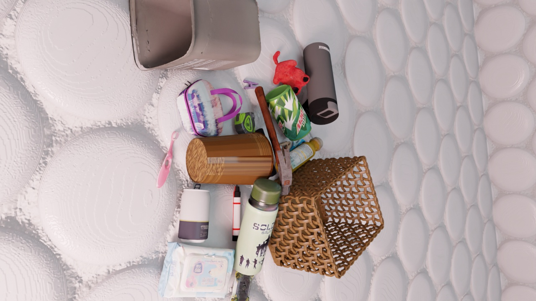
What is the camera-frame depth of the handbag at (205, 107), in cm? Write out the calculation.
Edges: (176, 103), (242, 103)
Real span across the line of sight ≈ 15.7 cm
Apparent span = 242 - 176 = 66 px
Focal length ≈ 380 px
Distance from the camera = focal length · real span / apparent span = 380 · 15.7 / 66 = 90.4 cm
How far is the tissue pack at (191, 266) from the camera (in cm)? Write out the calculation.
Edges: (162, 270), (232, 270)
Real span across the line of sight ≈ 15.6 cm
Apparent span = 232 - 162 = 70 px
Distance from the camera = focal length · real span / apparent span = 380 · 15.6 / 70 = 84.7 cm
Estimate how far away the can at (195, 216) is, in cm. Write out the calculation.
Edges: (197, 183), (192, 242)
Real span across the line of sight ≈ 13.2 cm
Apparent span = √((197 - 192)² + (242 - 183)²) = 59 px
Distance from the camera = focal length · real span / apparent span = 380 · 13.2 / 59 = 85.0 cm
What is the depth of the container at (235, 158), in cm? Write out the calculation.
Edges: (185, 165), (273, 156)
Real span across the line of sight ≈ 20.6 cm
Apparent span = √((273 - 185)² + (165 - 156)²) = 88 px
Distance from the camera = focal length · real span / apparent span = 380 · 20.6 / 88 = 89.0 cm
